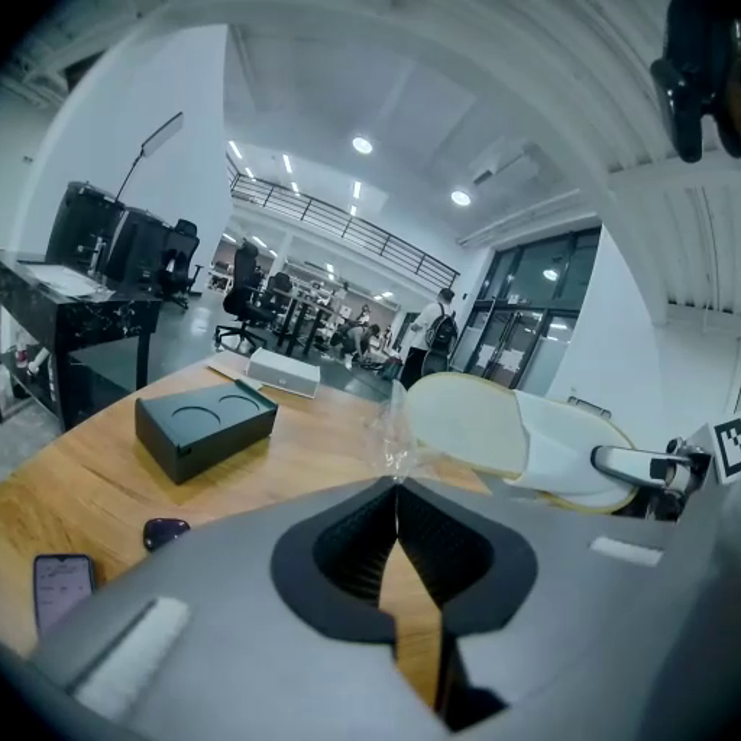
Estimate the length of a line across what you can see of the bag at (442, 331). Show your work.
True span ≈ 49.2 cm
Edges: (433, 352), (451, 314)
Apparent span = √((451 - 433)² + (352 - 314)²) = 42 px
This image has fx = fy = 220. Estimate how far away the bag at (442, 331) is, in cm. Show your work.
Depth = focal length · true span / apparent span = 220 · 49.2 / 42 = 257.7 cm
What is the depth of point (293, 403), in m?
0.672
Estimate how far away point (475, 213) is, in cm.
496.2
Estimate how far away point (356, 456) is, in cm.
55.7
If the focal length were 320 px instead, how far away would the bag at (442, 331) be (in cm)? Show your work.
Depth = focal length · true span / apparent span = 320 · 49.2 / 42 = 374.9 cm
